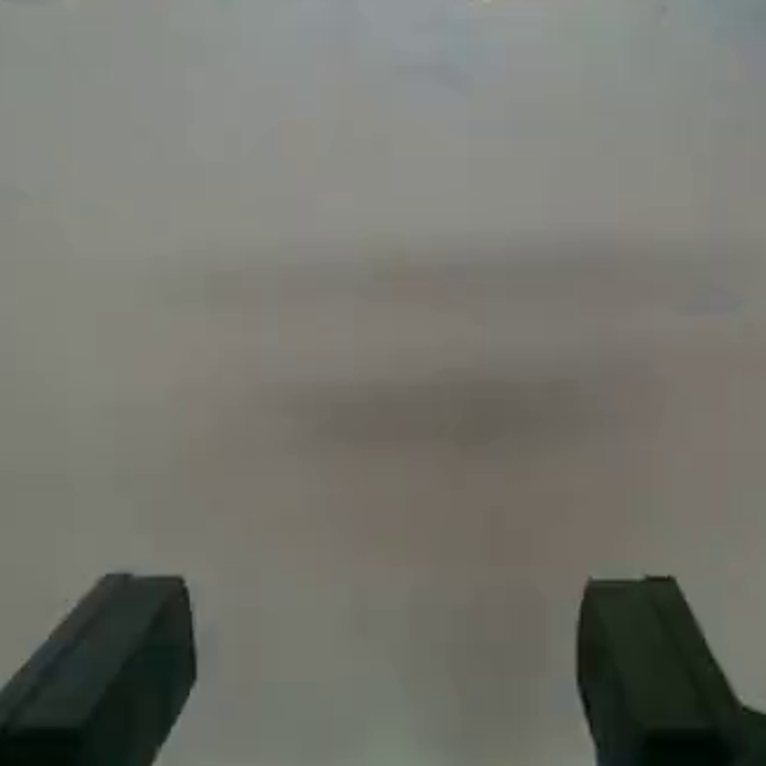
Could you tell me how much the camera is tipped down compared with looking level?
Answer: 72 degrees
